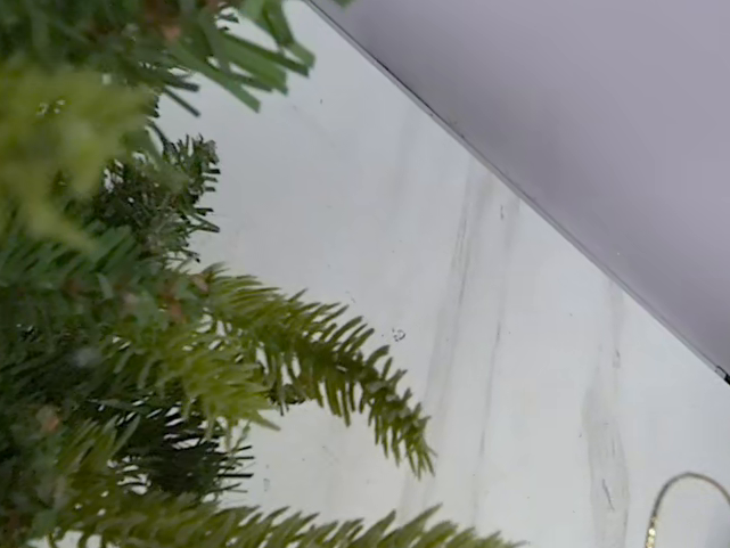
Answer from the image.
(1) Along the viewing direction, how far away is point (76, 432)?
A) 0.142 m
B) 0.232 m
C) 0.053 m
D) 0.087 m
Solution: A
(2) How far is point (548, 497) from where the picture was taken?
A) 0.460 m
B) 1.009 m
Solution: A
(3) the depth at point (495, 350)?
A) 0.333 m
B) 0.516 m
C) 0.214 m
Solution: B
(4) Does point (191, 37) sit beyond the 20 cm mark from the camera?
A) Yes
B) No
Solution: B
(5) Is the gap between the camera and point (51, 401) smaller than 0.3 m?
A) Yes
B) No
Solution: A
